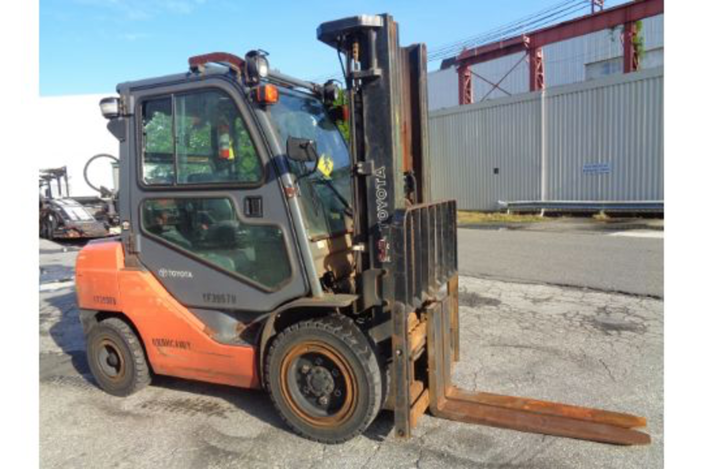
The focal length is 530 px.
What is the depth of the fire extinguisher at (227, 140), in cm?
378.7
